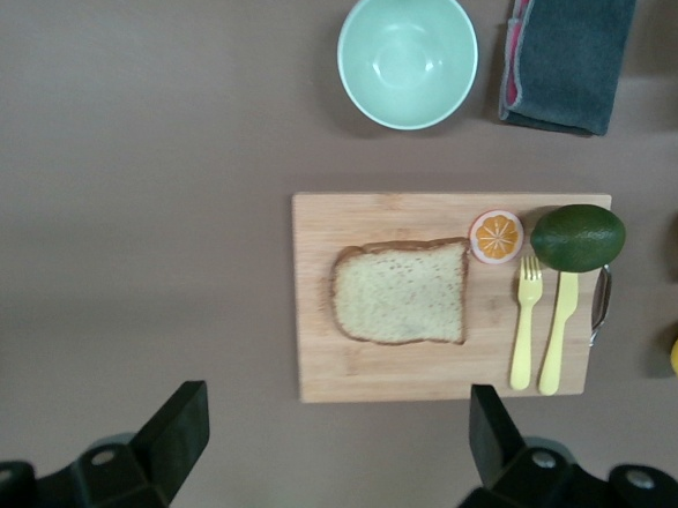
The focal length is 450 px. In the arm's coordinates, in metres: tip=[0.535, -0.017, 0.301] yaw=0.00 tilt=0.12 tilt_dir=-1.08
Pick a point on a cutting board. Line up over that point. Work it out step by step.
Cutting board: pixel (342, 370)
Going straight down, the gripper lands at: (341, 226)
Offset right in the image ≈ -0.004 m
Offset up in the image ≈ -0.165 m
Image right, in the arm's axes = (cos(yaw), sin(yaw)) = (cos(0.00), sin(0.00)) = (1.000, 0.000)
Image up, in the arm's axes = (-sin(yaw), cos(yaw)) = (0.000, 1.000)
Move = offset right · image right + offset up · image up = -0.004 · (1.000, 0.000) + (-0.165) · (0.000, 1.000) = (-0.004, -0.165) m
New position = tip + move = (0.535, -0.017) + (-0.004, -0.165) = (0.531, -0.182) m
Distance to move = √((-0.004)² + (-0.165)²) = 0.165 m
Lined up to begin with (within 0.02 m)? 0.165 ≥ 0.02, so no
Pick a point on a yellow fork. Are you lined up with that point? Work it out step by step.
Yellow fork: pixel (529, 276)
Going straight down, the gripper lands at: (341, 226)
Offset right in the image ≈ 0.197 m
Offset up in the image ≈ -0.058 m
Image right, in the arm's axes = (cos(yaw), sin(yaw)) = (cos(0.00), sin(0.00)) = (1.000, 0.000)
Image up, in the arm's axes = (-sin(yaw), cos(yaw)) = (0.000, 1.000)
Move = offset right · image right + offset up · image up = 0.197 · (1.000, 0.000) + (-0.058) · (0.000, 1.000) = (0.197, -0.058) m
New position = tip + move = (0.535, -0.017) + (0.197, -0.058) = (0.732, -0.075) m
Distance to move = √(0.197² + (-0.058)²) = 0.205 m
Lined up (within 0.02 m)? 0.205 ≥ 0.02, so no
